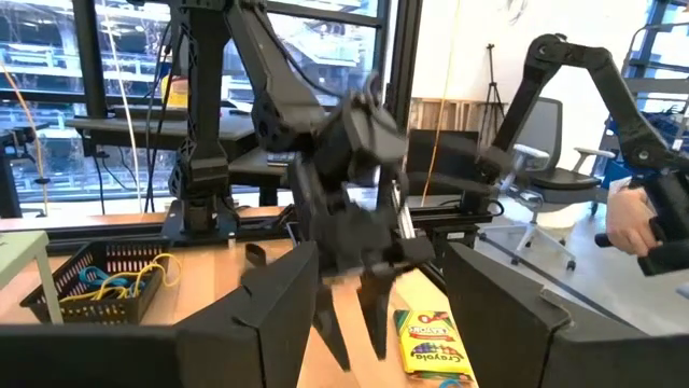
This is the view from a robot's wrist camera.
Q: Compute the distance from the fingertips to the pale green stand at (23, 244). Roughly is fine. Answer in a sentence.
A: The straight-line distance between the gripper tips and the pale green stand is 31 centimeters.
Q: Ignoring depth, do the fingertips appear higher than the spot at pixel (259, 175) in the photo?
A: No.
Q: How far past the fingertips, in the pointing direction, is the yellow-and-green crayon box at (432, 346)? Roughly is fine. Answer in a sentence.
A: The fingertips would draw even with the yellow-and-green crayon box after a forward move of 22 centimeters.
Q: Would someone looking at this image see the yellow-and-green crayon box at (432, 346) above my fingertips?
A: No.
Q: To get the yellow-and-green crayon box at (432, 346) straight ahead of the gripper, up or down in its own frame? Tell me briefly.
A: Move down.
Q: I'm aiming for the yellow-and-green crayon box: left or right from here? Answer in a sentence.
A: The lateral correction needed for the yellow-and-green crayon box is to the right.
